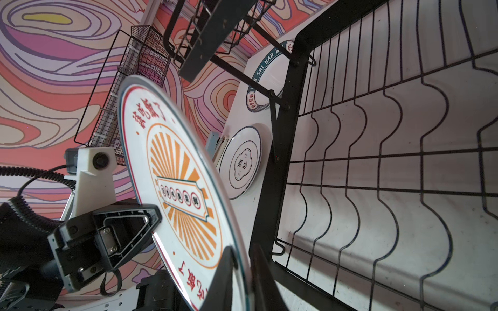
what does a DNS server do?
Translates domain names into IP addresses.
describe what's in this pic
A tilted view of a white plate with red and orange markings near dark gripper parts, with a black wire rack, more round plates, a wire basket and a swirly pink and orange patterned backdrop.
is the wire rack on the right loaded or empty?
The part of the rack in view looks empty.
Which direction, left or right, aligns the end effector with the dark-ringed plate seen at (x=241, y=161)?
right
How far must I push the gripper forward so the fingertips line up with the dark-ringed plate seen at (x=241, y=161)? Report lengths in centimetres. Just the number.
39
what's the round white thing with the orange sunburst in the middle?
It's a decorated plate with red characters around its rim.
